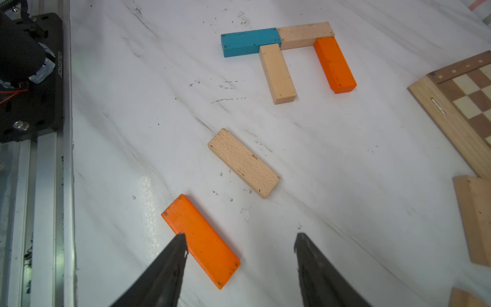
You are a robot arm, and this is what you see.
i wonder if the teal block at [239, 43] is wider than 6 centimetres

Nope.

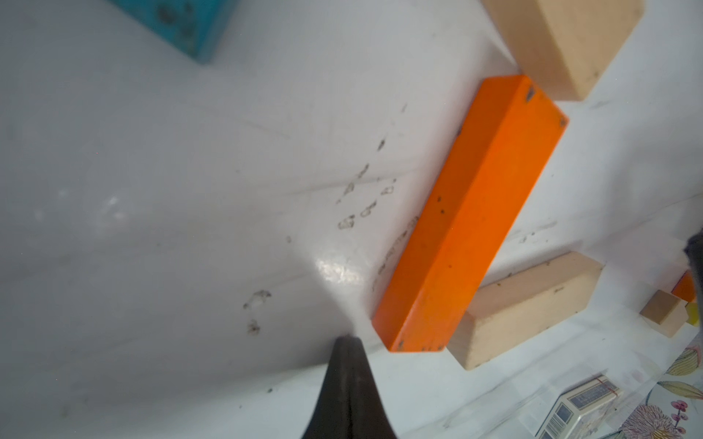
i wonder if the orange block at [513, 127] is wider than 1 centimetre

Yep.

